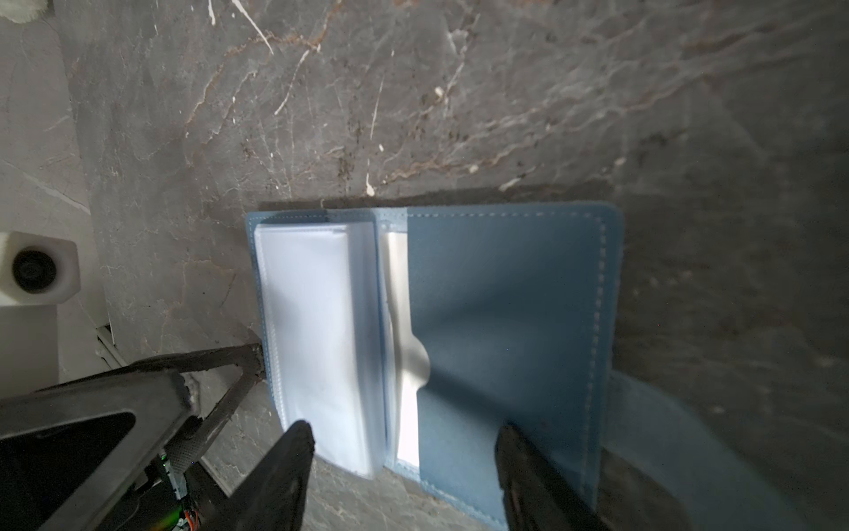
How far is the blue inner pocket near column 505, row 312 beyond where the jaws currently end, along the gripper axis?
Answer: 1.0 cm
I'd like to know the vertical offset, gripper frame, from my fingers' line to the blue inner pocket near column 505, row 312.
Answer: up by 3.8 cm
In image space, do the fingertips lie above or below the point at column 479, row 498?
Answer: above
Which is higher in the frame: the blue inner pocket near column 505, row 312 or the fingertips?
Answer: the blue inner pocket near column 505, row 312
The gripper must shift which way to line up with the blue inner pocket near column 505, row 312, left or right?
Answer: right
